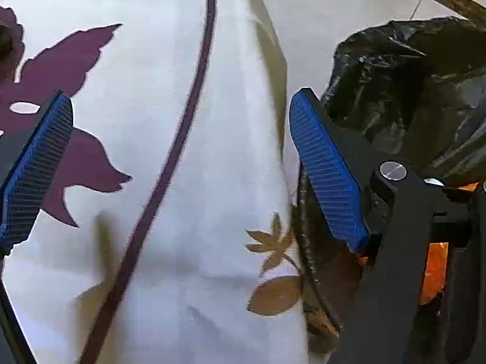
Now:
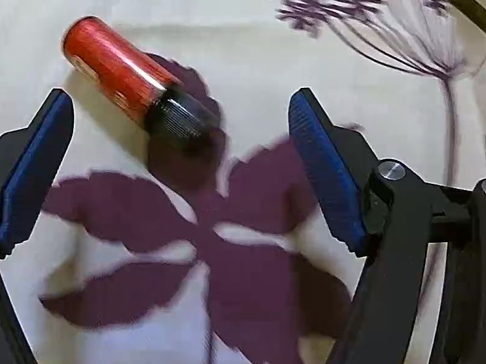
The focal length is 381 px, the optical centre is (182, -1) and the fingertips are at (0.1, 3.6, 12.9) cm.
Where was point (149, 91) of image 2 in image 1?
out of view
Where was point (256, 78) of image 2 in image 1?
[50, 5]
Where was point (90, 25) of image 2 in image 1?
out of view
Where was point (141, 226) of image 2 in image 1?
out of view
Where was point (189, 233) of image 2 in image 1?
out of view
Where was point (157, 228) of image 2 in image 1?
out of view
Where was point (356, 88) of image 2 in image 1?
out of view
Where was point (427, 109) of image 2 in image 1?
[183, 5]
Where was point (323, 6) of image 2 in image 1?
out of view
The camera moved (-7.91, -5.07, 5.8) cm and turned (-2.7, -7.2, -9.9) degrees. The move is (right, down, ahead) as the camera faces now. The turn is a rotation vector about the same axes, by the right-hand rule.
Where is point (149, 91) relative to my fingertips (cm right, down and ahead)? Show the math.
In image 1: out of view, so can't triangulate
Depth by eye ≈ 13.3 cm
Right of the camera = (x - centre x) * depth / focal length = (149 - 182) * 13.3 / 381 = -1.2 cm
Down from the camera = (y - centre y) * depth / focal length = (91 - (-1)) * 13.3 / 381 = 3.2 cm
Offset = (right, down, depth) - fingertips = (-1.2, 3.2, 13.3) - (0.1, 3.6, 12.9) = (-1.3, -0.4, 0.4) cm
Between the fingers? yes
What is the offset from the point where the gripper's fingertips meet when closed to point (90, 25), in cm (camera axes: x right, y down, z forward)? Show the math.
In image 1: out of view, so can't triangulate
Depth by eye ≈ 15.6 cm
Right of the camera = (x - centre x) * depth / focal length = (90 - 182) * 15.6 / 381 = -3.8 cm
Down from the camera = (y - centre y) * depth / focal length = (25 - (-1)) * 15.6 / 381 = 1.1 cm
Offset = (right, down, depth) - fingertips = (-3.8, 1.1, 15.6) - (0.1, 3.6, 12.9) = (-3.9, -2.5, 2.7) cm
Between the fingers? no
